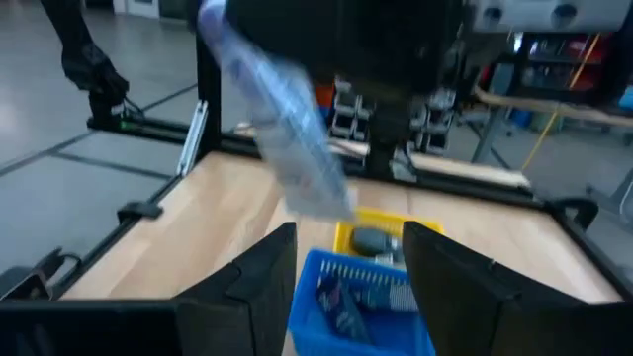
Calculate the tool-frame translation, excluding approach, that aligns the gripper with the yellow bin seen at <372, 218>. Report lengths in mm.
right: 69 millimeters, down: 163 millimeters

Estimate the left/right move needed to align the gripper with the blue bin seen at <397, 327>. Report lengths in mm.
right: 78 millimeters

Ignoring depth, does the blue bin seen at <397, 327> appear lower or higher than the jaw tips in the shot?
lower

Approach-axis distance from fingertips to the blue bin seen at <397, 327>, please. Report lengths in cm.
18.2 centimeters

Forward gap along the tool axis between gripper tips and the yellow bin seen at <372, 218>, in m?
0.325 meters

